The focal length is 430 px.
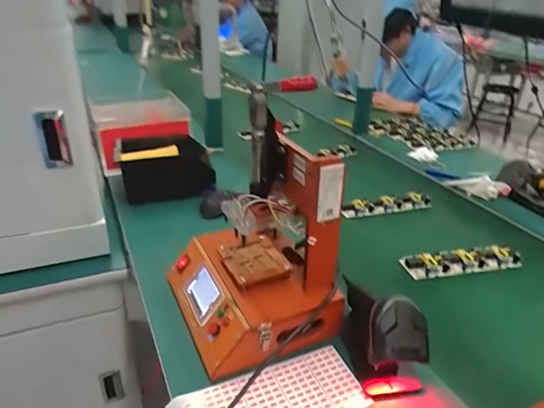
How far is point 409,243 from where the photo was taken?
105.1 centimetres

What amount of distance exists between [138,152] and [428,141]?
3.180 ft

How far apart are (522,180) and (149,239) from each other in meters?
0.973

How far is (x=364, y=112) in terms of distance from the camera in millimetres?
1503

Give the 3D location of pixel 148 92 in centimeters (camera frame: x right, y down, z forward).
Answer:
(-61.1, -55.0, 211.4)

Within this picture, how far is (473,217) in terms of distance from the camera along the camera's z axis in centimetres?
121.1

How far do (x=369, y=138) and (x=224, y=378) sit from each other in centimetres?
116.0

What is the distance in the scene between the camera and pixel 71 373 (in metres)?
0.964

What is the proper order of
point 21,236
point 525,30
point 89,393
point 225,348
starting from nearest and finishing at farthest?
point 225,348
point 21,236
point 525,30
point 89,393

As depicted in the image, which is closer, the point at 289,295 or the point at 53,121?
the point at 289,295

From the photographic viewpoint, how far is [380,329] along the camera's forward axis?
1.726 ft

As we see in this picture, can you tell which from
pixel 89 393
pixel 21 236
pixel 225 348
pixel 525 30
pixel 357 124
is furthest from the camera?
pixel 357 124

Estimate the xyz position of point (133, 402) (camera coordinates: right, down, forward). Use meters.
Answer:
(-0.368, 0.529, 1.116)

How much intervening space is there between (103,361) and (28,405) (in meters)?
0.182

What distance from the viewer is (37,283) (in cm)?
83.3

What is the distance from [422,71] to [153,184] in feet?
4.458

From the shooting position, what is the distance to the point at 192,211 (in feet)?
3.154

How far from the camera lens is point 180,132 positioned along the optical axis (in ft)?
3.731

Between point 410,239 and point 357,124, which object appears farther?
point 357,124

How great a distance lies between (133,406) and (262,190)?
0.829 meters

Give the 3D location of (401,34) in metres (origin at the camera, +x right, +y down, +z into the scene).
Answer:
(0.572, -0.751, 1.909)

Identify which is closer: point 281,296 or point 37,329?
point 281,296

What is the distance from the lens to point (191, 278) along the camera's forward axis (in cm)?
70.2
